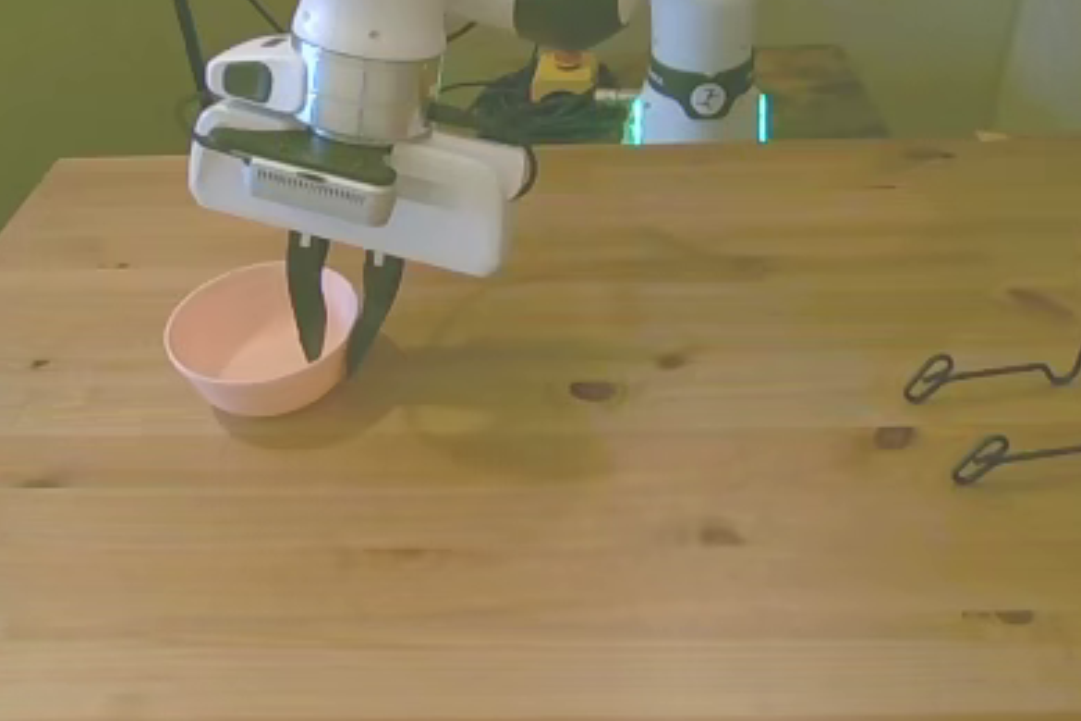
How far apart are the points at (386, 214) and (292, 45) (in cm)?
11.2
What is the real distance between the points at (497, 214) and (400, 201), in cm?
5.9
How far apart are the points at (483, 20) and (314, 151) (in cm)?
12.9
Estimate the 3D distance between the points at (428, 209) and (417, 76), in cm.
8.1
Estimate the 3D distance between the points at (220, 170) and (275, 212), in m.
0.041
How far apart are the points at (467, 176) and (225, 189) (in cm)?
15.4
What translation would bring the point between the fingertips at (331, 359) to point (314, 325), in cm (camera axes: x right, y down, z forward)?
-0.9, -2.2, -0.8
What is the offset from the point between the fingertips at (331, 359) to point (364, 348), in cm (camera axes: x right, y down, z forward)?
2.5, -1.0, -2.1
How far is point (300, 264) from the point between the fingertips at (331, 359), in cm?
7.2
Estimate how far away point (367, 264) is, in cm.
67.5
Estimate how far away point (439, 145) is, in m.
0.631
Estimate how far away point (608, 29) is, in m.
0.648
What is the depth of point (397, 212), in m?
0.650
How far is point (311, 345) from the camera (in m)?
0.716
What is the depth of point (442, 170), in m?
0.634
